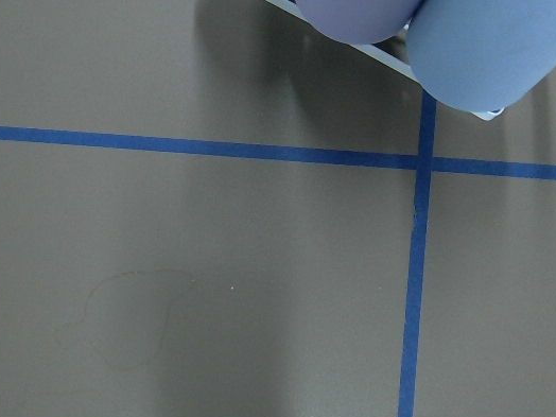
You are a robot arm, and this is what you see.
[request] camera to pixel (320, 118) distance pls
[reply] Around 0.347 metres.
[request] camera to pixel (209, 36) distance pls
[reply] Around 0.354 metres.
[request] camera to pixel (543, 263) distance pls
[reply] Around 0.334 metres.
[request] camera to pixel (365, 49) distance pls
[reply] Around 0.343 metres.
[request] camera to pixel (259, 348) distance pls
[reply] Around 0.337 metres.
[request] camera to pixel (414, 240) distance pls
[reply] Around 0.338 metres.
